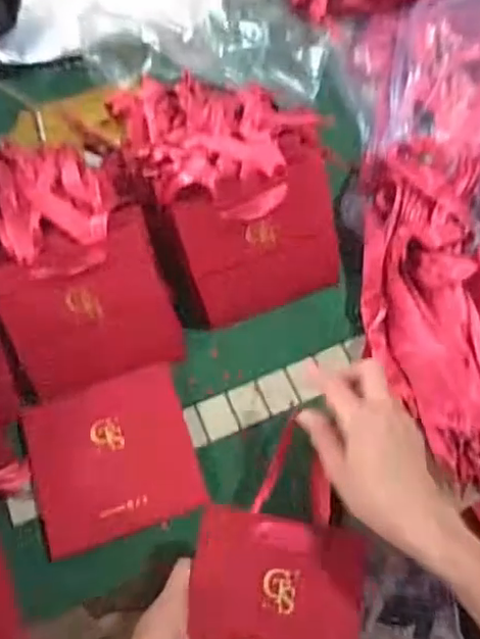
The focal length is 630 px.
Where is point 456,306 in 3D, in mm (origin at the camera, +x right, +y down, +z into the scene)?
(206, -12, 588)

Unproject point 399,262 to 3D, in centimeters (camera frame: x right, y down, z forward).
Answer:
(15.7, -5.5, 60.8)

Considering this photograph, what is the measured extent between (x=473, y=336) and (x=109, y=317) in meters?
0.34

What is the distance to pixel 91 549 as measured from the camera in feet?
1.78

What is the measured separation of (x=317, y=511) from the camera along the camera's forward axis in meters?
0.49

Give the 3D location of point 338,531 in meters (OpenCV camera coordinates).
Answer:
(0.079, 0.170, 0.495)

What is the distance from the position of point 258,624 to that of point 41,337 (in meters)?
0.30

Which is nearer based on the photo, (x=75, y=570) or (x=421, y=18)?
(x=75, y=570)

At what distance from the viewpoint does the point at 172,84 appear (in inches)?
29.38

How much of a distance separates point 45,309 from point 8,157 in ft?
0.53

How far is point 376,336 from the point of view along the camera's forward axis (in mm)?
597

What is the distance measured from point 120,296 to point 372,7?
48.1cm

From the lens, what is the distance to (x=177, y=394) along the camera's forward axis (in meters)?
0.58

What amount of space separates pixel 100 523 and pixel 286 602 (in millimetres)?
179

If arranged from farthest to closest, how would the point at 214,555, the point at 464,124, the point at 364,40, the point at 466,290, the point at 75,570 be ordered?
the point at 364,40
the point at 464,124
the point at 466,290
the point at 75,570
the point at 214,555

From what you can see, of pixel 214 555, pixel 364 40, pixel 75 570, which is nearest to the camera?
pixel 214 555

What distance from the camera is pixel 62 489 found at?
0.55m

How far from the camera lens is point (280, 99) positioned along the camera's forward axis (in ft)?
2.38

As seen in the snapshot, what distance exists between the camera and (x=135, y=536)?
544mm

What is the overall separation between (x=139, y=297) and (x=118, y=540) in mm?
215

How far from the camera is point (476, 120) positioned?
2.213 feet

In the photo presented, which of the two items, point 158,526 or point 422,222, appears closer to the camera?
point 158,526

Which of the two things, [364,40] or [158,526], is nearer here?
[158,526]
